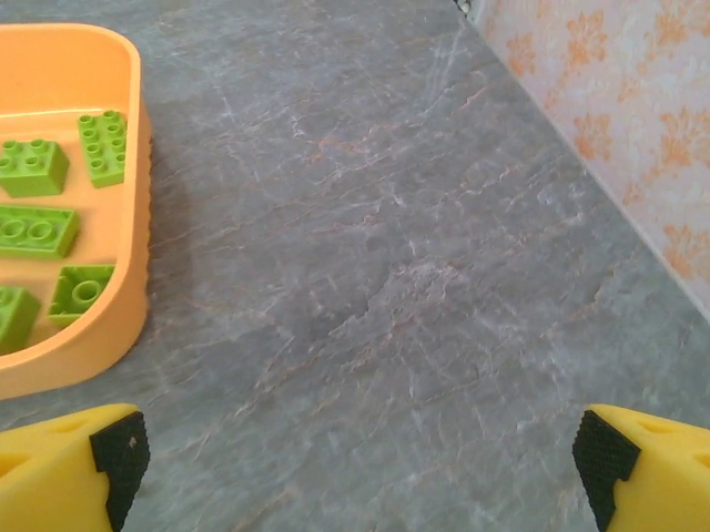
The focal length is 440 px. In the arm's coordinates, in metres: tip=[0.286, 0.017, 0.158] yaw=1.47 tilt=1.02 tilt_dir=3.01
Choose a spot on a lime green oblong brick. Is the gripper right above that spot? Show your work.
Lime green oblong brick: pixel (33, 232)
Where the gripper would land: (345, 487)
Offset right in the image: about -0.191 m
Offset up in the image: about 0.134 m
Image right, in the arm's axes = (cos(yaw), sin(yaw)) = (cos(1.47), sin(1.47)) = (0.101, 0.995)
Image up, in the arm's axes = (-sin(yaw), cos(yaw)) = (-0.995, 0.101)
Move = offset right * image right + offset up * image up = -0.191 * (0.101, 0.995) + 0.134 * (-0.995, 0.101) = (-0.153, -0.177) m
Goal = tip + move = (0.286, 0.017) + (-0.153, -0.177) = (0.133, -0.160) m
Distance to move = sqrt((-0.153)^2 + (-0.177)^2) = 0.234 m
Lined up (within 0.02 m)? 0.234 >= 0.02, so no
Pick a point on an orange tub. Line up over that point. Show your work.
Orange tub: pixel (68, 71)
Where the gripper would land: (345, 487)
Offset right in the image: about -0.203 m
Offset up in the image: about 0.259 m
Image right, in the arm's axes = (cos(yaw), sin(yaw)) = (cos(1.47), sin(1.47)) = (0.101, 0.995)
Image up, in the arm's axes = (-sin(yaw), cos(yaw)) = (-0.995, 0.101)
Move = offset right * image right + offset up * image up = -0.203 * (0.101, 0.995) + 0.259 * (-0.995, 0.101) = (-0.278, -0.176) m
Goal = tip + move = (0.286, 0.017) + (-0.278, -0.176) = (0.008, -0.159) m
Distance to move = sqrt((-0.278)^2 + (-0.176)^2) = 0.329 m
Lined up already (within 0.02 m)? 0.329 >= 0.02, so no
